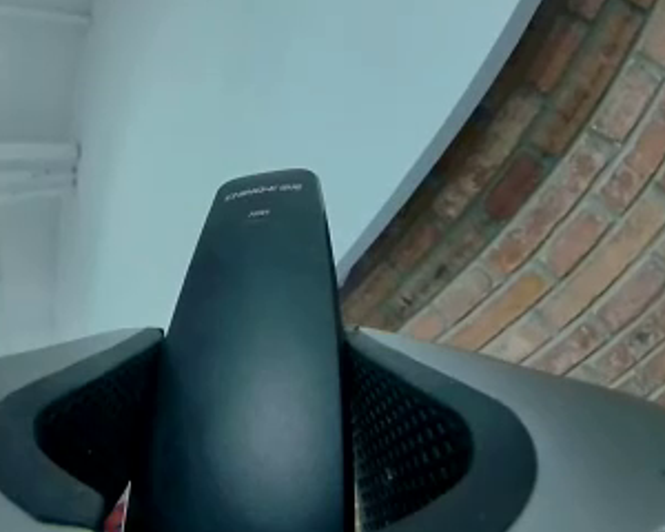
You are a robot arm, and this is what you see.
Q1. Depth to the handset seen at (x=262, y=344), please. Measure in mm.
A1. It's 107mm away.

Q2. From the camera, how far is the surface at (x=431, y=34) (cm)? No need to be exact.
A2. It's 35cm away.

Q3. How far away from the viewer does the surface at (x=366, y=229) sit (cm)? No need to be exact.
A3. 51cm.

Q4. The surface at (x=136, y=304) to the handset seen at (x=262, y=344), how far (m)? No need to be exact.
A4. I get 1.21m.

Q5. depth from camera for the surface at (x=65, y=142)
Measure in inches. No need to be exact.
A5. It's about 52in away.

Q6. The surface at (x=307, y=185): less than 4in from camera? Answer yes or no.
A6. No.

